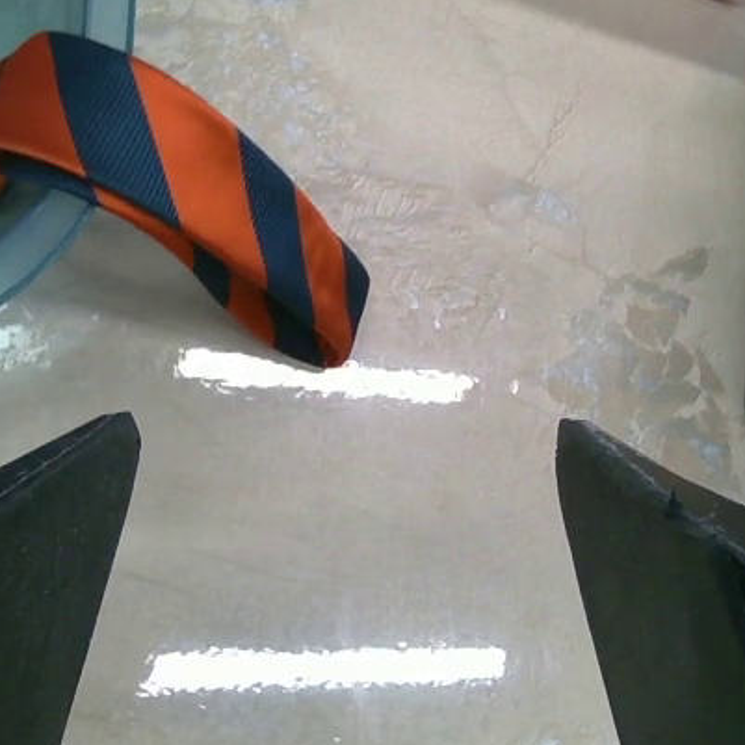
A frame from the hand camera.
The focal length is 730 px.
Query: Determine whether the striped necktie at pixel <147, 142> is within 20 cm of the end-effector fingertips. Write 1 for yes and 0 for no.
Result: 1
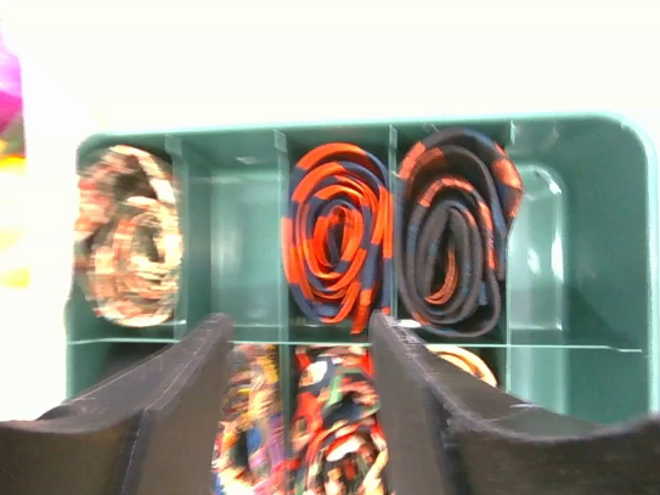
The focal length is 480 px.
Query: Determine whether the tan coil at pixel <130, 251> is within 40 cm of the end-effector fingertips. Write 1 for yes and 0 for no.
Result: 1
